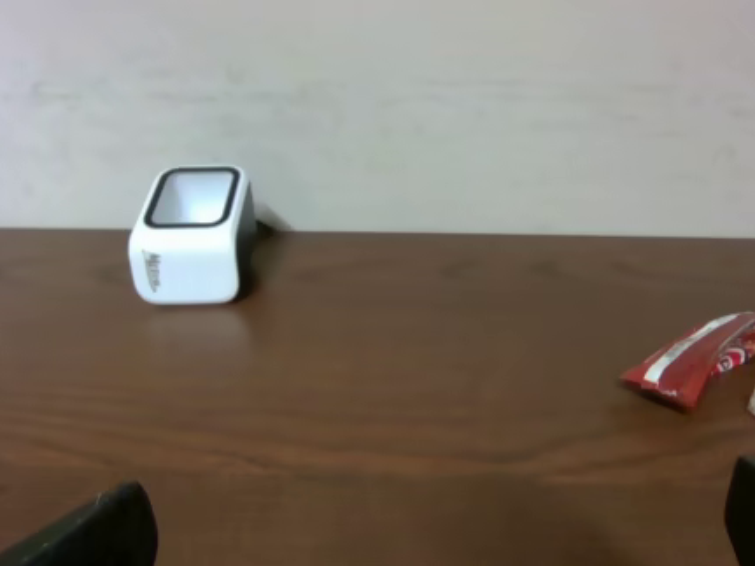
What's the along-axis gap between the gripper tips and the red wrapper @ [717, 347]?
26.9 centimetres.

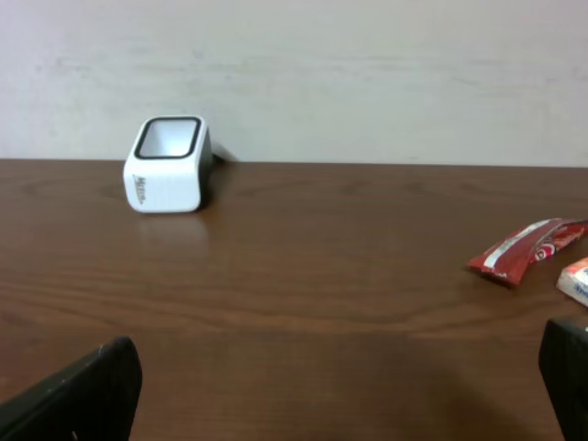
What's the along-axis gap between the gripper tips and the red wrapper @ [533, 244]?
26.6 centimetres.

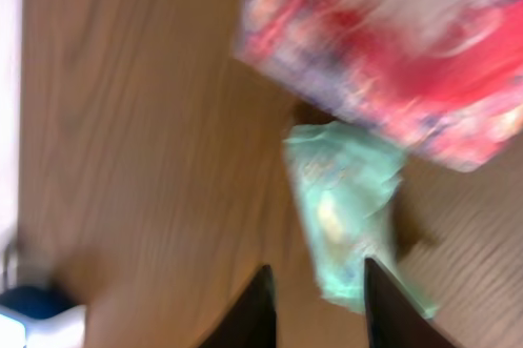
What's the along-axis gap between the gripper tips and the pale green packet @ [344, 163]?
9.0 centimetres.

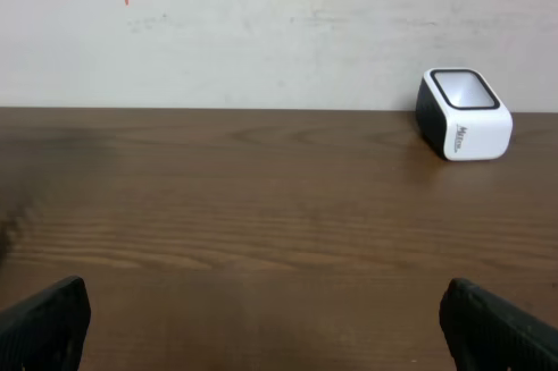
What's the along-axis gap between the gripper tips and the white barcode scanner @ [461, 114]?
36.4 centimetres.

